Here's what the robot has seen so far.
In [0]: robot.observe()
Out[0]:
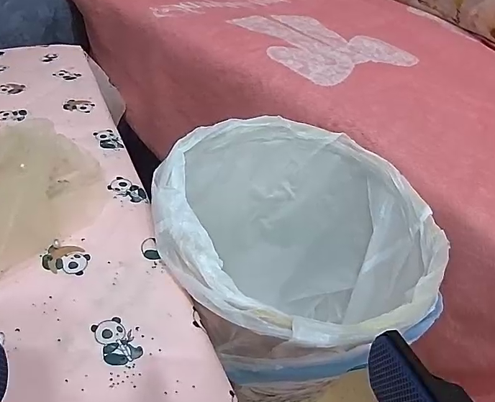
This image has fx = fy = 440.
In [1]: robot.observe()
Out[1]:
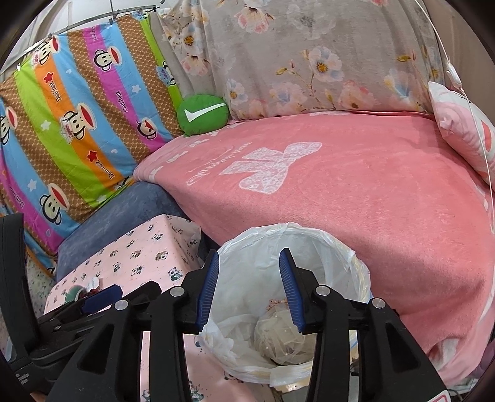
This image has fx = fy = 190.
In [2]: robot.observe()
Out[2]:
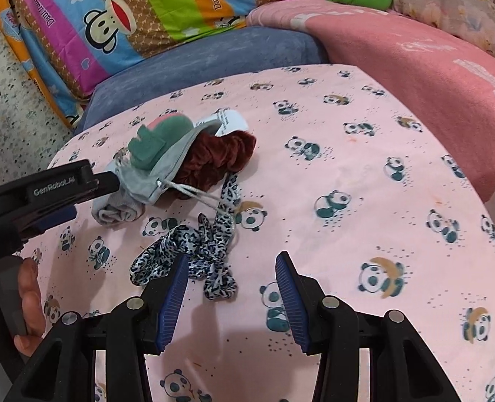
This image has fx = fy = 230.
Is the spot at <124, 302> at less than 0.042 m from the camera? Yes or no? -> No.
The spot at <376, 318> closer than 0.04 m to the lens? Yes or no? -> No.
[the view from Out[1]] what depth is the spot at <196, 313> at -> 0.069 m.
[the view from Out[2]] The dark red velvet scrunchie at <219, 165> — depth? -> 0.188 m.
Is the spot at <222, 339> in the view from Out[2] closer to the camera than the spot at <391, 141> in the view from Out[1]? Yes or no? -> Yes.
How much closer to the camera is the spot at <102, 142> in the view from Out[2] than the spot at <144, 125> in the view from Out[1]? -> 0.644 m.
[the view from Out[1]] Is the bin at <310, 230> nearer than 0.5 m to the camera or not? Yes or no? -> Yes.
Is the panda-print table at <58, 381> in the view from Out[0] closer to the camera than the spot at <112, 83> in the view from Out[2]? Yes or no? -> Yes.
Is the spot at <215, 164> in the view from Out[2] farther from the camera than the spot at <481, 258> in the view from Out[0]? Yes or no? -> No.
